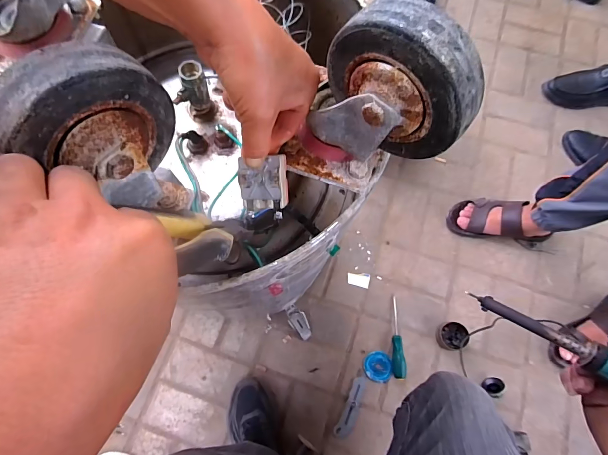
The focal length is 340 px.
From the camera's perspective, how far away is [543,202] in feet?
2.587

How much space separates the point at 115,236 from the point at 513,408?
0.923 metres

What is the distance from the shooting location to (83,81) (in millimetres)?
151

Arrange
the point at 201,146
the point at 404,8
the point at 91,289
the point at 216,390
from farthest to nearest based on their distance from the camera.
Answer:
1. the point at 216,390
2. the point at 201,146
3. the point at 404,8
4. the point at 91,289

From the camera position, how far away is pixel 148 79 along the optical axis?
0.585ft

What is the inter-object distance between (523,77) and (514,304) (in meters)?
0.721

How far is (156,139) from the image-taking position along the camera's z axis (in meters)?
0.214

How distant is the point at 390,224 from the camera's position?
3.028 ft

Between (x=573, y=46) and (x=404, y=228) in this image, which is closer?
(x=404, y=228)

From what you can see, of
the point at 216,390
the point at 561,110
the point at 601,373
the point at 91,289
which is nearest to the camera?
the point at 91,289

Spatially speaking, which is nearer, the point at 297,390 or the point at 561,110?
the point at 297,390

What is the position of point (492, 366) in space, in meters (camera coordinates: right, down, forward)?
(0.439, 0.328, 0.797)

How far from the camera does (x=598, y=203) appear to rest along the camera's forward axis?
0.709 meters

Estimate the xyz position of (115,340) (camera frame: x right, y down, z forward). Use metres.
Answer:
(-0.065, 0.039, 0.111)

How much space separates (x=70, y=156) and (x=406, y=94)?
0.603ft

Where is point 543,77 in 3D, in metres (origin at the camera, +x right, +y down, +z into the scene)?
(0.738, -0.461, 1.099)

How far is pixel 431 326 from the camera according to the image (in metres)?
0.819

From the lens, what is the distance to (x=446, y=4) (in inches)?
47.54

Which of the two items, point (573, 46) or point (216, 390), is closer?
point (216, 390)

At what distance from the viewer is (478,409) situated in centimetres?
54.2

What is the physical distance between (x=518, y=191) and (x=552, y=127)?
258mm

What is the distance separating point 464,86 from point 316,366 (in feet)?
2.374

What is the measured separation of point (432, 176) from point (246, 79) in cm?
88.1
